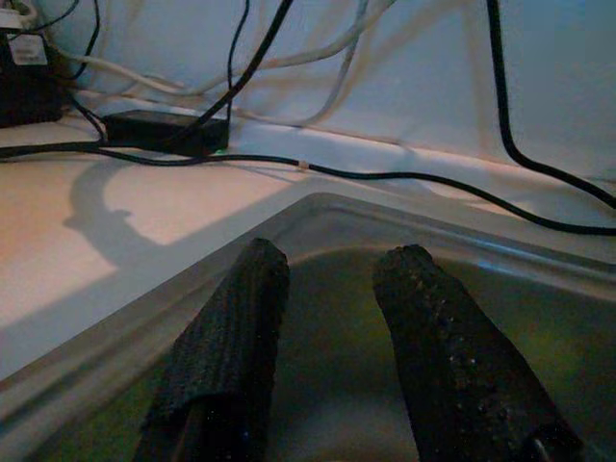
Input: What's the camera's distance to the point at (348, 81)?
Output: Approx. 342 millimetres.
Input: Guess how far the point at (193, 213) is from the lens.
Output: Approx. 290 millimetres.
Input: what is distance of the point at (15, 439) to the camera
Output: Approx. 128 millimetres.
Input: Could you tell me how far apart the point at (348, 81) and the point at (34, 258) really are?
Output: Approx. 273 millimetres.
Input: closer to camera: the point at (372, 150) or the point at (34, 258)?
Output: The point at (34, 258).
